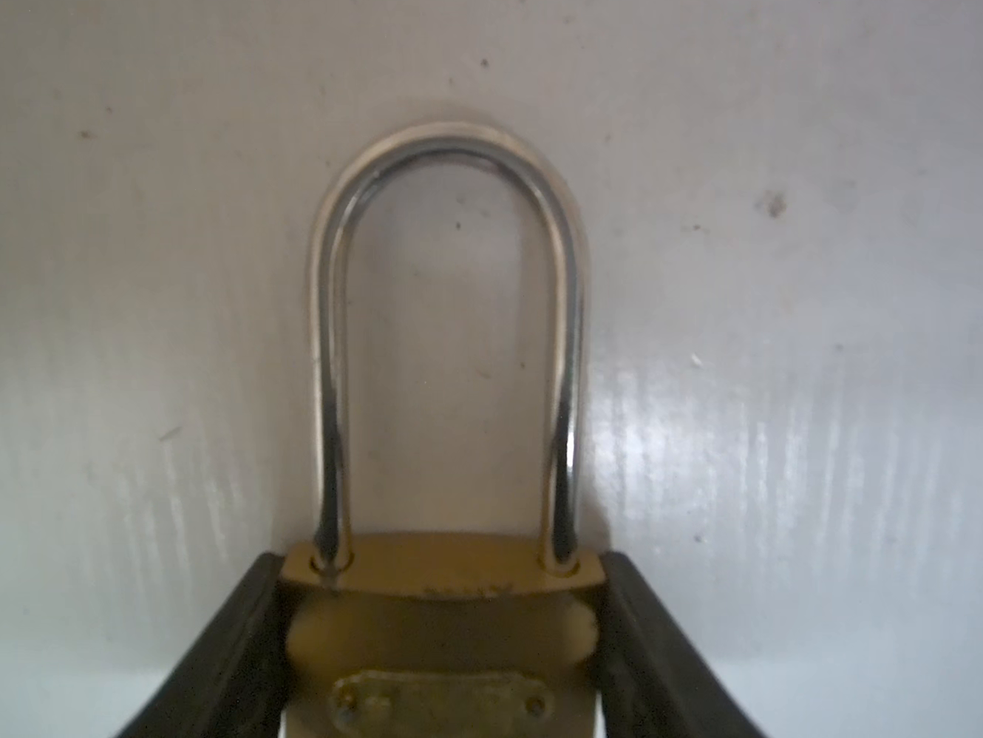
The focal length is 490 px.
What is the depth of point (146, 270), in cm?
8.6
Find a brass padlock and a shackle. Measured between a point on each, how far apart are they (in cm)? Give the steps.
Brass padlock: pixel (440, 637), depth ≈ 7.8 cm
Shackle: pixel (470, 143), depth ≈ 8.1 cm
Gap across the image ≈ 7.4 cm
Depth gap = 8.1 - 7.8 = 0.3 cm
Total distance = sqrt(gap across the image^2 + depth gap^2) = sqrt(7.4^2 + 0.3^2) = 7.4 cm
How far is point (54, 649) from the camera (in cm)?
10.1
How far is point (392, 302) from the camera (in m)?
0.087
